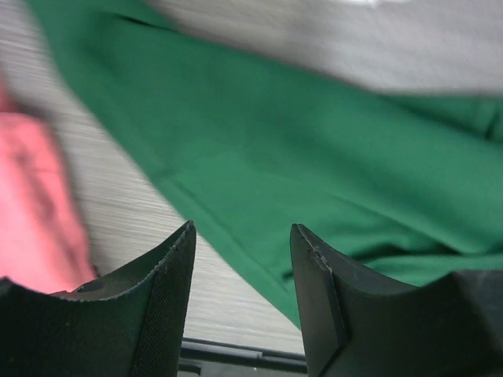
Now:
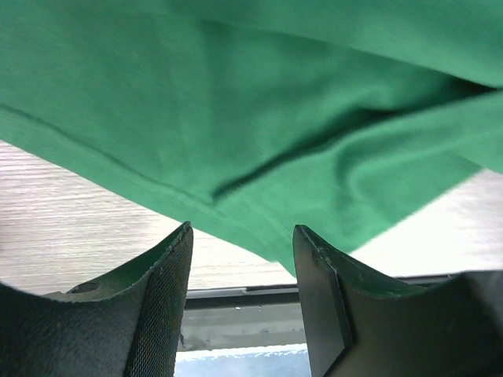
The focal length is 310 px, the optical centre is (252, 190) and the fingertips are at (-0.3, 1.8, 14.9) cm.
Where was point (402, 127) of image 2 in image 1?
[413, 262]
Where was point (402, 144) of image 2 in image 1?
[411, 271]
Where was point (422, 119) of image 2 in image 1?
[425, 260]
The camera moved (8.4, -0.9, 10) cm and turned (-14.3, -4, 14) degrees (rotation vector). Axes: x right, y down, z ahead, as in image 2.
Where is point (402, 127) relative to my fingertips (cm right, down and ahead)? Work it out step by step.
Match in image 1: (413, 262)
Lens distortion: small
With the camera's turn undone = (413, 262) rotated by (14.3, 4, -14) degrees = (443, 141)
Parallax in x = 443 - 402 = 41 px
Pixels from centre = 443 - 252 = 191 px
Depth = (focal length * move right - pixels from centre * move ahead) / parallax = (310 * 8.4 - 191 * 10) / 41 = (2604 - 1910) / 41 = 694 / 41 = 16.9 cm
Right of the camera = (x - centre x) * depth / focal length = (402 - 252) * 16.9 / 310 = 8.2 cm
Down from the camera = (y - centre y) * depth / focal length = (127 - 190) * 16.9 / 310 = -3.4 cm
From the fingertips = (right, down, depth) - fingertips = (8.2, -3.4, 16.9) - (-0.3, 1.8, 14.9) = (8.5, -5.2, 2.0) cm
Between the fingers? no
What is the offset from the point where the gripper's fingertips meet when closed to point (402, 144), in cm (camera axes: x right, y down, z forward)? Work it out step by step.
Match in image 1: (411, 271)
Lens distortion: small
With the camera's turn undone = (411, 271) rotated by (14.3, 4, -14) degrees = (442, 150)
Parallax in x = 442 - 402 = 40 px
Pixels from centre = 442 - 252 = 190 px
Depth = (focal length * move right - pixels from centre * move ahead) / parallax = (310 * 8.4 - 190 * 10) / 40 = (2604 - 1900) / 40 = 704 / 40 = 17.6 cm
Right of the camera = (x - centre x) * depth / focal length = (402 - 252) * 17.6 / 310 = 8.5 cm
Down from the camera = (y - centre y) * depth / focal length = (144 - 190) * 17.6 / 310 = -2.6 cm
From the fingertips = (right, down, depth) - fingertips = (8.5, -2.6, 17.6) - (-0.3, 1.8, 14.9) = (8.8, -4.4, 2.7) cm
Between the fingers? no
